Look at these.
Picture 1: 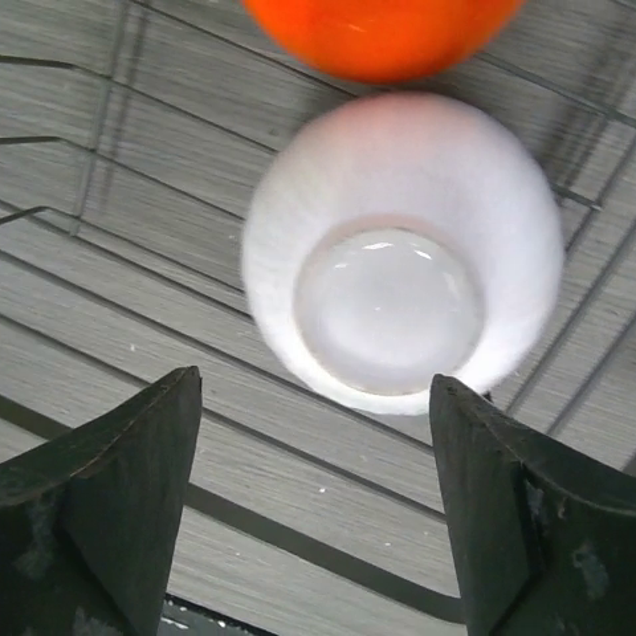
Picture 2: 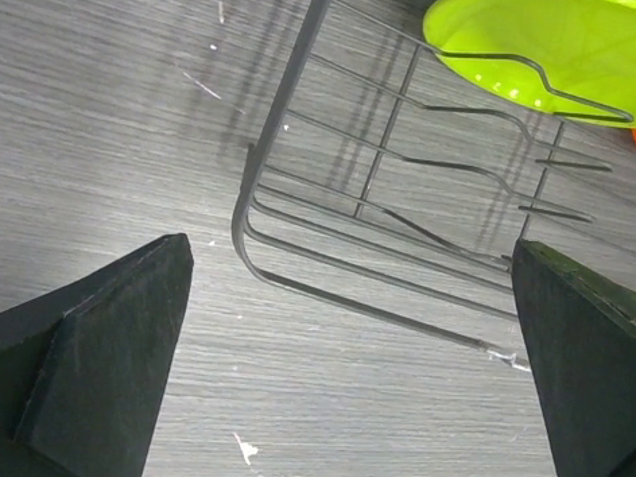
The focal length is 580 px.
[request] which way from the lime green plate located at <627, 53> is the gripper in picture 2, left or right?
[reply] left
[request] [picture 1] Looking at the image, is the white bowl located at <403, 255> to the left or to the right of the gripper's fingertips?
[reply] right
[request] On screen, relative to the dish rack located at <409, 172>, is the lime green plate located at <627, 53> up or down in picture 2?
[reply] up
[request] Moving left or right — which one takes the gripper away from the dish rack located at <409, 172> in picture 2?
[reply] left
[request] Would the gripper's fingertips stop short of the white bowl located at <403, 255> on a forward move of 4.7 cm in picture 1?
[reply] no
